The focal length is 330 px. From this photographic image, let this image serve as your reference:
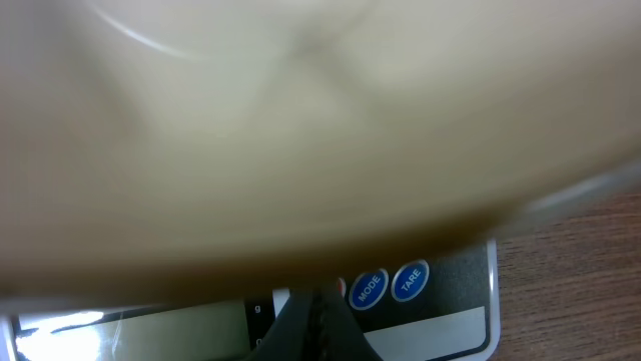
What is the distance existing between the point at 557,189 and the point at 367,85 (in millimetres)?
100

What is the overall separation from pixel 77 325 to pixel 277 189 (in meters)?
0.07

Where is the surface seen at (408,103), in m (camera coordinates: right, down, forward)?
(0.033, -0.029, 0.123)

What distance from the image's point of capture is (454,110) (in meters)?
0.13

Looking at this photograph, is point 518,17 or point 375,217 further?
point 518,17

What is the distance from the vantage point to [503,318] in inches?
5.28

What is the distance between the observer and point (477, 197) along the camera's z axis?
0.14 metres

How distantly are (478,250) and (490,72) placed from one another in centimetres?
7.5

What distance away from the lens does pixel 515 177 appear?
0.14m

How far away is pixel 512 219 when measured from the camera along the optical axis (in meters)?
0.14

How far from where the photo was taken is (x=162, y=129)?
10.3 cm

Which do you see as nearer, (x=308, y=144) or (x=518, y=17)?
(x=308, y=144)

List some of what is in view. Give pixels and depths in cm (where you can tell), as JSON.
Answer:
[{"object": "bowl", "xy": [299, 119]}, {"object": "display", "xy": [110, 331], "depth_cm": 9.1}]

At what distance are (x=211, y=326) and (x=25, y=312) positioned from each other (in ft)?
0.16

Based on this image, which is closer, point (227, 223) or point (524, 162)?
point (227, 223)

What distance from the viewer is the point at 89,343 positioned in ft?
0.30

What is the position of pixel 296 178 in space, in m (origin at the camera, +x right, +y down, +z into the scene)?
(-0.008, -0.001, 0.110)

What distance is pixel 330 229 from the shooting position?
11.1 cm
